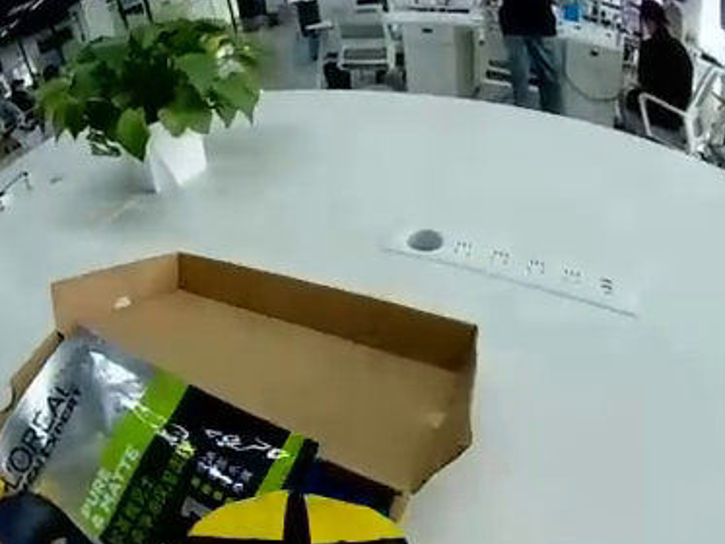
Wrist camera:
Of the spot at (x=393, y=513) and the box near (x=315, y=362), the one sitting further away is the box near (x=315, y=362).
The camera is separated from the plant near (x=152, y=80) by 48.9 cm.
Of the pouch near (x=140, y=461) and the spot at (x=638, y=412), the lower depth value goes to the pouch near (x=140, y=461).
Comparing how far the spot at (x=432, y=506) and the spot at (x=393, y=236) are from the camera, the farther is the spot at (x=393, y=236).
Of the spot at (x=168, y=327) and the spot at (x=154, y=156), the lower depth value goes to the spot at (x=168, y=327).
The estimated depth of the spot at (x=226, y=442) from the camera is 12.8 cm.
